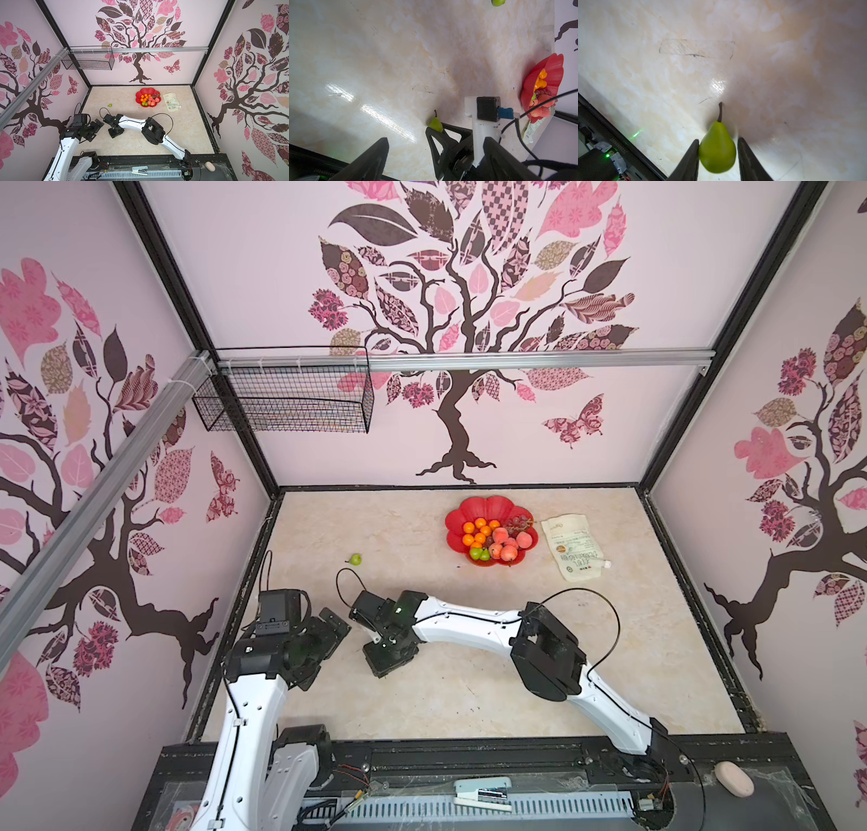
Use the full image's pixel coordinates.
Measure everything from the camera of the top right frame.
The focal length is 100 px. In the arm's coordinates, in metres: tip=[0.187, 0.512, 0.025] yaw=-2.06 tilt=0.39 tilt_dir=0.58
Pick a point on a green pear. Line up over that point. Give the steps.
Green pear: at (717, 150)
Going straight down, the gripper lands at: (717, 144)
Gap right in the image ≈ 0.006 m
Gap up in the image ≈ 0.012 m, after correcting for the viewing angle (in raw pixels, the point is below the landing spot)
Image right, in the arm's axes = (cos(yaw), sin(yaw)) = (cos(-2.06), sin(-2.06)) = (-0.470, -0.883)
Image up, in the arm's axes = (-sin(yaw), cos(yaw)) = (0.883, -0.470)
Move = gap right * image right + gap up * image up = 0.006 * (-0.470, -0.883) + 0.012 * (0.883, -0.470) = (0.008, -0.011) m
New position = tip + move = (0.187, 0.512) + (0.008, -0.011) = (0.195, 0.501) m
Distance to move = sqrt(0.008^2 + (-0.011)^2) = 0.014 m
Already lined up (within 0.02 m)? 0.014 < 0.02, so yes
